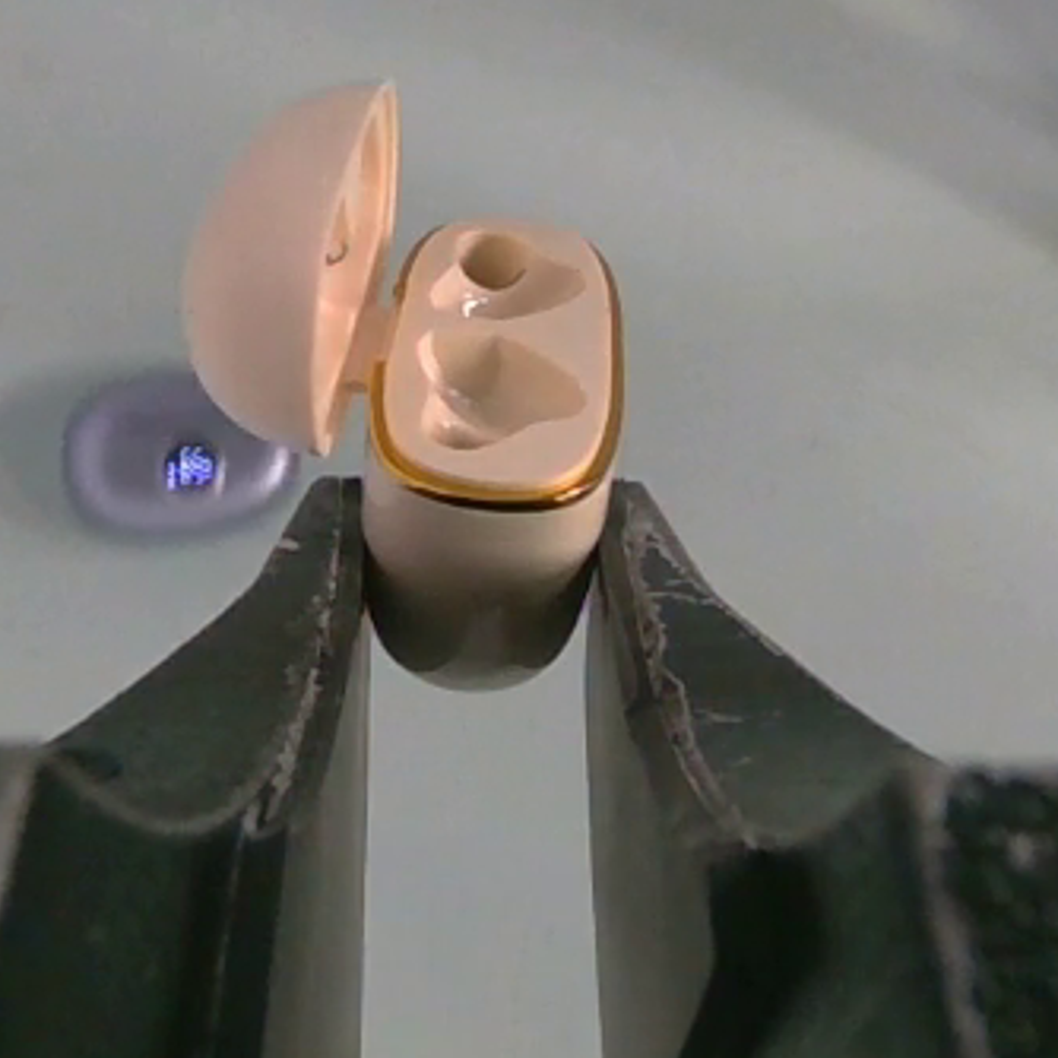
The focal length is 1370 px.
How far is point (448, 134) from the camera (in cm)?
46.6
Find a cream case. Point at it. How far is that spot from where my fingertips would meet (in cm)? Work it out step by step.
Where the fingertips would meet: at (498, 516), depth: about 14.9 cm
Cream case: at (479, 356), depth: about 12.0 cm
Forward = object depth - fingertip depth = 12.0 - 14.9 = -2.9 cm
Right of the fingertips: about -0.1 cm
Down from the fingertips: about -1.8 cm
Total distance = sqrt(forward^2 + right^2 + down^2) = sqrt((-2.9)^2 + (-0.1)^2 + (-1.8)^2) = 3.4 cm
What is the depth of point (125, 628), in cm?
36.7
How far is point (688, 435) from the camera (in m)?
0.440
